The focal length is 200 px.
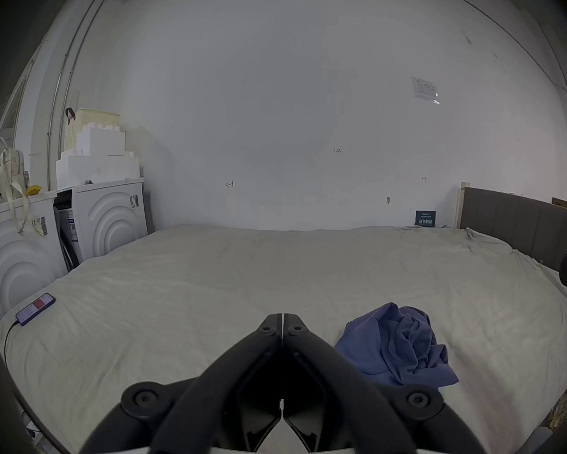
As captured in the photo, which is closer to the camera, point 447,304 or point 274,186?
point 447,304

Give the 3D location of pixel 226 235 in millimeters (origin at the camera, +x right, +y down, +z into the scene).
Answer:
(-296, 43, 1017)

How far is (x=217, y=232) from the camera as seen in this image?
1.059m

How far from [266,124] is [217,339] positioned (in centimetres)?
111.5

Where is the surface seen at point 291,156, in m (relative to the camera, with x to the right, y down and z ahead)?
(0.048, -0.410, 1.124)

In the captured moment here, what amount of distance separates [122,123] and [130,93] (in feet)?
0.852

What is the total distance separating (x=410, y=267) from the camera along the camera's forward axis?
606mm

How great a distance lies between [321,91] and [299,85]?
0.466ft

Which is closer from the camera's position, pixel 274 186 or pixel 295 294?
pixel 295 294

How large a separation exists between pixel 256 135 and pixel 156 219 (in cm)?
93.4

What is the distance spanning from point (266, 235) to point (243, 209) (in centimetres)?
28.4

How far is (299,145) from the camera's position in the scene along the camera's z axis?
3.629 feet

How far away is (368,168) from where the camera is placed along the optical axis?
1.107 meters

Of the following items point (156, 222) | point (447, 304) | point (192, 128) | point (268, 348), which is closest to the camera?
point (268, 348)

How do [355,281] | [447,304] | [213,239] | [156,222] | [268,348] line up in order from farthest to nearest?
[156,222] → [213,239] → [355,281] → [447,304] → [268,348]

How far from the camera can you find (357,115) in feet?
3.396

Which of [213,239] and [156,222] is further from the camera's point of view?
[156,222]

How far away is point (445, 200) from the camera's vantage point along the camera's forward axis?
110.5cm

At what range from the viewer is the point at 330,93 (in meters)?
1.013

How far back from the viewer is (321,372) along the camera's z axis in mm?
59

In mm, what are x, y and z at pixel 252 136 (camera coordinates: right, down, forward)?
(-183, -543, 1108)

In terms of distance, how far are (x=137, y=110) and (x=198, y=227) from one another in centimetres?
108.2

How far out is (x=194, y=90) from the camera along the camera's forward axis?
104.4 cm
